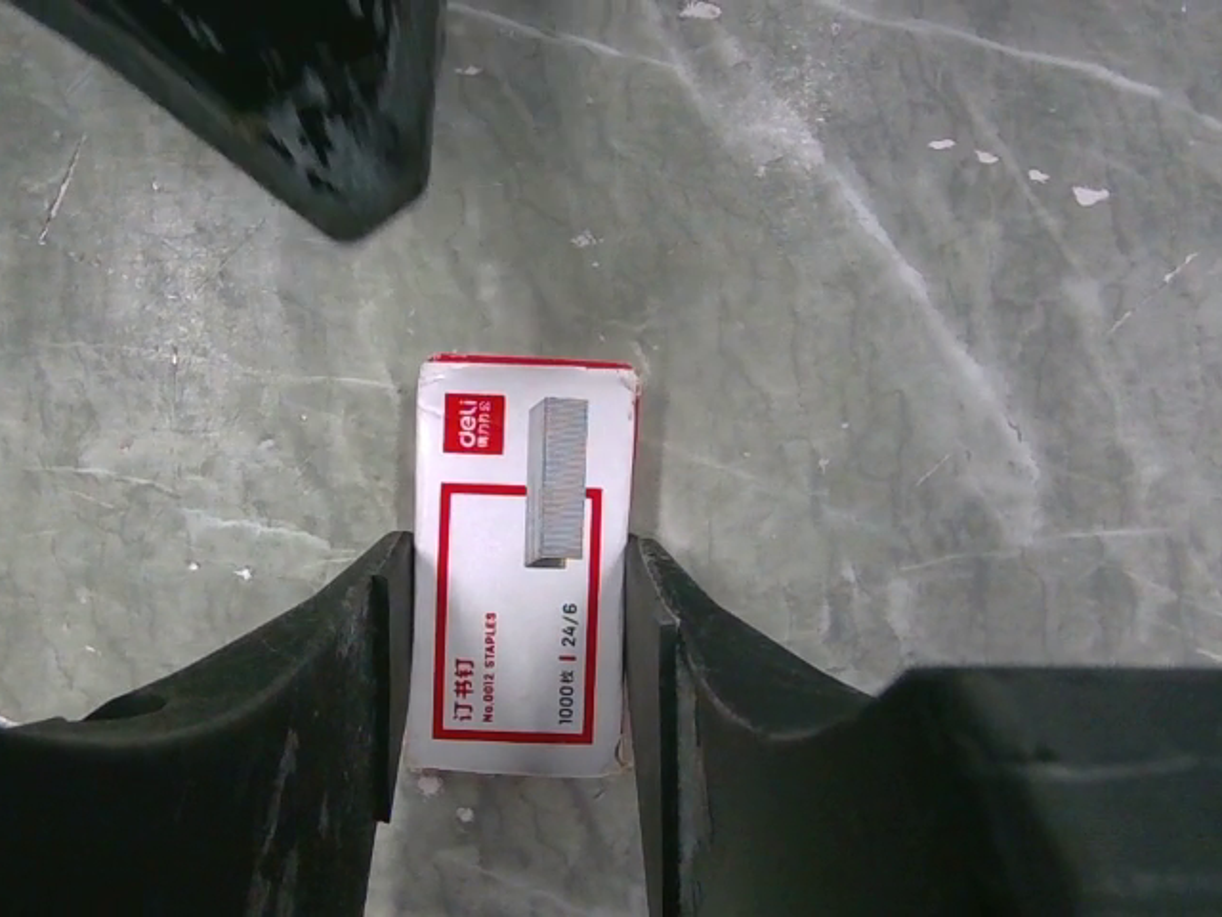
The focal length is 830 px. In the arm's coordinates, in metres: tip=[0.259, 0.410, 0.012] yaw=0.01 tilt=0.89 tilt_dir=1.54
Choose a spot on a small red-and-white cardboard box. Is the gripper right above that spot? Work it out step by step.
Small red-and-white cardboard box: pixel (526, 421)
Spot straight below the gripper: (523, 558)
Gap right in the picture ≈ 0.001 m
Gap up in the picture ≈ 0.024 m
Picture right, in the arm's axes = (cos(yaw), sin(yaw)) = (cos(0.01), sin(0.01)) = (1.000, 0.010)
Picture up, in the arm's axes = (-sin(yaw), cos(yaw)) = (-0.010, 1.000)
Move = gap right × picture right + gap up × picture up = 0.001 × (1.000, 0.010) + 0.024 × (-0.010, 1.000) = (0.001, 0.024) m
Goal = tip + move = (0.259, 0.410) + (0.001, 0.024) = (0.260, 0.434) m
Distance to move = √(0.001² + 0.024²) = 0.024 m
Lined up (within 0.02 m)? 0.024 ≥ 0.02, so no
